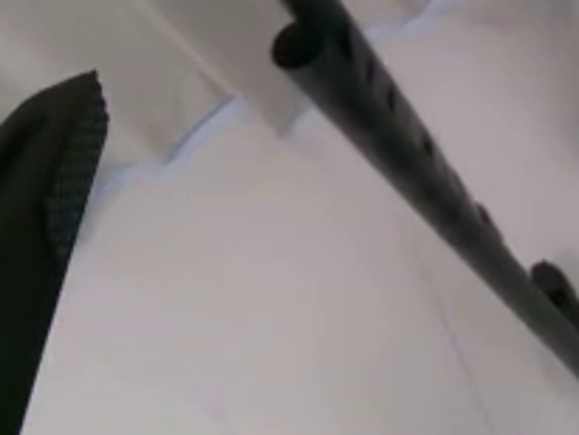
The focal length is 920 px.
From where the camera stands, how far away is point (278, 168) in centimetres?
129.4

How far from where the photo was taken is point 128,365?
128.0cm

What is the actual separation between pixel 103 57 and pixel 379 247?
1.409ft

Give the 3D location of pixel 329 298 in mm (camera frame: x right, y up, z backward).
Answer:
(53, -99, -1168)

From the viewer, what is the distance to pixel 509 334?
1038 mm

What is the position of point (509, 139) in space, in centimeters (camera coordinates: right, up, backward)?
(28.0, 9.8, -114.1)

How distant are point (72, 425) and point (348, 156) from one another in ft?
1.677

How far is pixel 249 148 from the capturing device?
1330 millimetres

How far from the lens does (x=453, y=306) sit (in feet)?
3.565

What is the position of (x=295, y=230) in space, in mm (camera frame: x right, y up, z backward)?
(11, -15, -1237)

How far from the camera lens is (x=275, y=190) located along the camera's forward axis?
1.280m

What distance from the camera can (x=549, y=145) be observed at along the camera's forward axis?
1111 mm

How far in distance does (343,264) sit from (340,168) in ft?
0.463

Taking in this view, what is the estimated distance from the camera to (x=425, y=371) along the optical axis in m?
1.070

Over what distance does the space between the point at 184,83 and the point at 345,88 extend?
95.5cm

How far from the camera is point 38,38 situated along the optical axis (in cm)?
114.2
